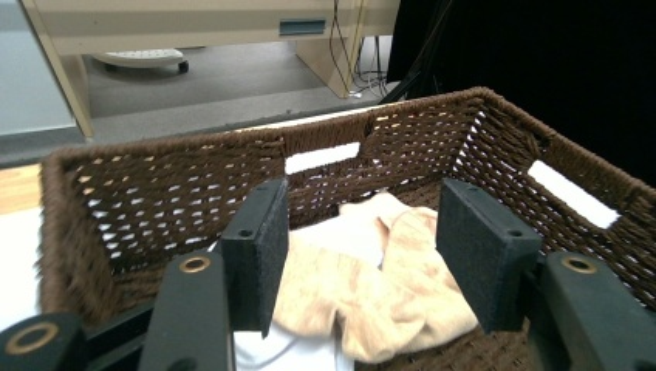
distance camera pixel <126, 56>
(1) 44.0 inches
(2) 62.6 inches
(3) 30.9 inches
(2) 62.6 inches
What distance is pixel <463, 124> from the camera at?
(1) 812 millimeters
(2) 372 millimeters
(2) 372 millimeters
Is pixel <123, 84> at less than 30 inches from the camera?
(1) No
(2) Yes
(1) No
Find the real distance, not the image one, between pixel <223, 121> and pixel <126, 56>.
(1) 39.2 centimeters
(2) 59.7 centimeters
(2) 59.7 centimeters
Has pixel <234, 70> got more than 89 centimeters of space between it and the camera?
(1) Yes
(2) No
(1) Yes
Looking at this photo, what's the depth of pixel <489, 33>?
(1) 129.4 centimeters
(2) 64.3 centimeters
(1) 129.4 centimeters
